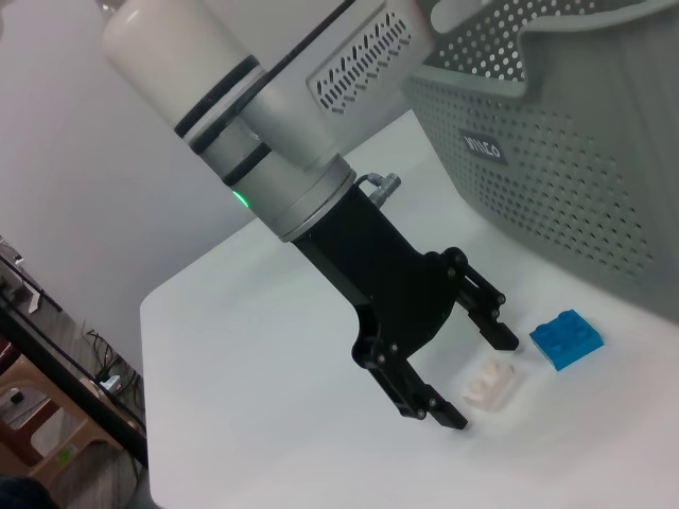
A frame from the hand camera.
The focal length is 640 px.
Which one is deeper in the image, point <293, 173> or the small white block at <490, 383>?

the small white block at <490, 383>

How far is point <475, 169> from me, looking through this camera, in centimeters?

45.5 centimeters

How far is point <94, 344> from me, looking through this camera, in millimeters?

2665 millimeters

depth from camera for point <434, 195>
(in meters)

0.621 meters

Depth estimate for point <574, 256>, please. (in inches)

15.6 inches

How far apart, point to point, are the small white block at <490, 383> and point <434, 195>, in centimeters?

26.2 centimeters

